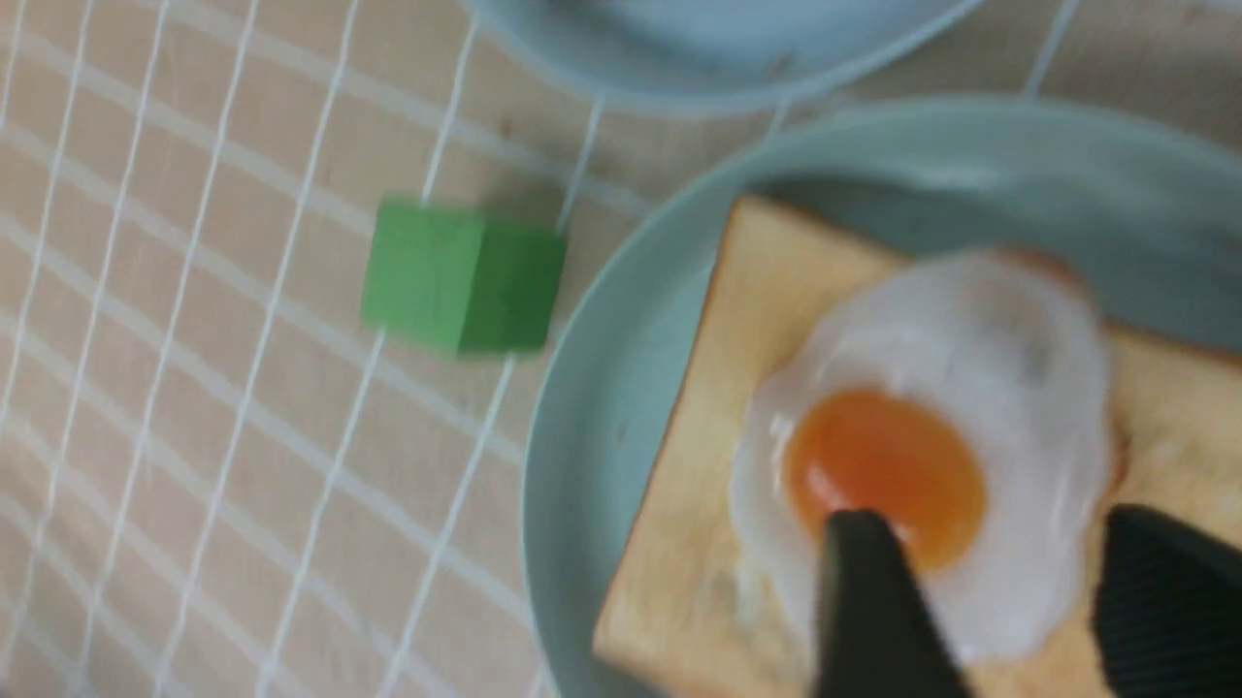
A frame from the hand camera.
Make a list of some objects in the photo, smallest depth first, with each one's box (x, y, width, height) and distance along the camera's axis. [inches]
- light blue plate: [523, 98, 719, 600], 6.4 in
- bread slice: [594, 197, 648, 501], 7.9 in
- light blue plate: [468, 0, 516, 115], 8.2 in
- green cube: [361, 197, 205, 158], 8.3 in

